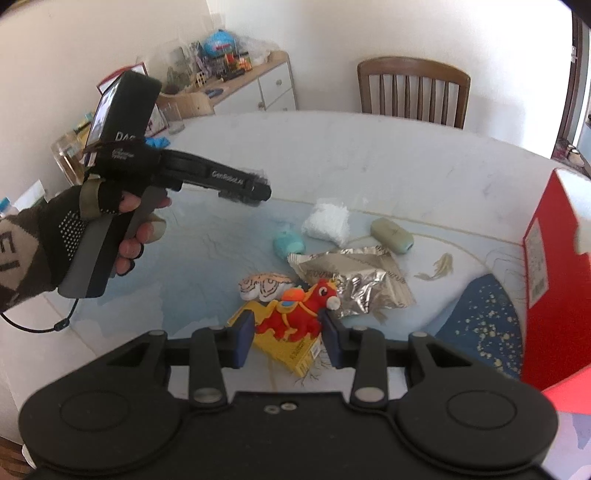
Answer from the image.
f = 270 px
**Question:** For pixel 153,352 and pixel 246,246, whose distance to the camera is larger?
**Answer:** Pixel 246,246.

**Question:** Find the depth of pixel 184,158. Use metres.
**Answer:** 0.176 m.

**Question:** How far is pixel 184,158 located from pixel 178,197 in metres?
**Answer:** 0.272 m.

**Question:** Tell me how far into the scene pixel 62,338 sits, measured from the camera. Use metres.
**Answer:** 0.271 m.

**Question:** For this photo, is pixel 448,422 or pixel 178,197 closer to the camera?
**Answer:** Pixel 448,422.

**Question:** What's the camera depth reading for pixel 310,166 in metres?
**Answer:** 0.413 m.

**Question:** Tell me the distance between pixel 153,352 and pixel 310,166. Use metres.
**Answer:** 0.385 m.

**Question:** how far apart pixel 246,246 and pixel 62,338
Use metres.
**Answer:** 0.298 m.

